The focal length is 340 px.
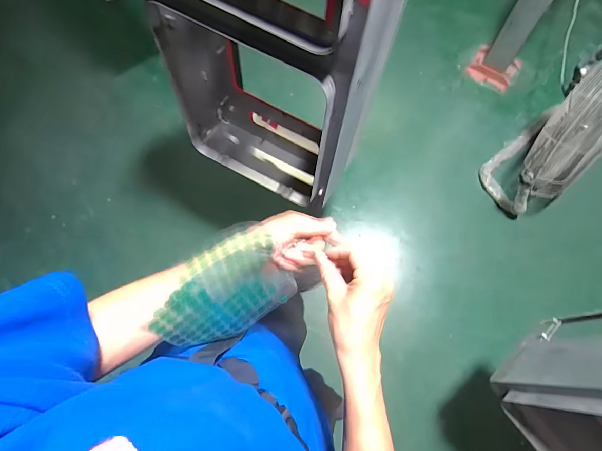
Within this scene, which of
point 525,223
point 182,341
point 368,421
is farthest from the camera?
point 525,223

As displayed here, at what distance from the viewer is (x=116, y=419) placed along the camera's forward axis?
20.5 cm

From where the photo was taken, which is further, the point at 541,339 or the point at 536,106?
the point at 536,106

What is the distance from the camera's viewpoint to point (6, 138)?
1.544 m

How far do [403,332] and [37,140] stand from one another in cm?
171.3

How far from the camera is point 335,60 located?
473 mm

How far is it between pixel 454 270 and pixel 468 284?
0.075m

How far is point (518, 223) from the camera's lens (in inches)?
49.95

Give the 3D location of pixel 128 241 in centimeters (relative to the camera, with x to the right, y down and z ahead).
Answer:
(-70.9, 6.7, 147.9)

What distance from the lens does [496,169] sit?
133.0 cm

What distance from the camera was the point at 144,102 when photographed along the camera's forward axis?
1.528 metres

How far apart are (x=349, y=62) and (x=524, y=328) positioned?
109.5 cm

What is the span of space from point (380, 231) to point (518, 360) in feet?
2.387

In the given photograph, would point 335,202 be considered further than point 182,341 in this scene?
Yes

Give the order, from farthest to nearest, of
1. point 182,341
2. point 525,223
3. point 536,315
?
point 525,223 > point 536,315 > point 182,341

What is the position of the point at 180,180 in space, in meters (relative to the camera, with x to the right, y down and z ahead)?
(-0.515, -0.196, 1.532)

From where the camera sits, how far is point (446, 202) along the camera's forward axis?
145.0 centimetres

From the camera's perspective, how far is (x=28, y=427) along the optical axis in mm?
173

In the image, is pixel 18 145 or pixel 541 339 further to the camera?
pixel 18 145

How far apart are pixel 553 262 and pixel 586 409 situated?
0.944 m

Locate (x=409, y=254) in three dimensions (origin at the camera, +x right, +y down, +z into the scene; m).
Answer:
(0.434, 0.117, 1.307)

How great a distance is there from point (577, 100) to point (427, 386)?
1.040m

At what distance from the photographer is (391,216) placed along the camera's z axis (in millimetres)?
1335
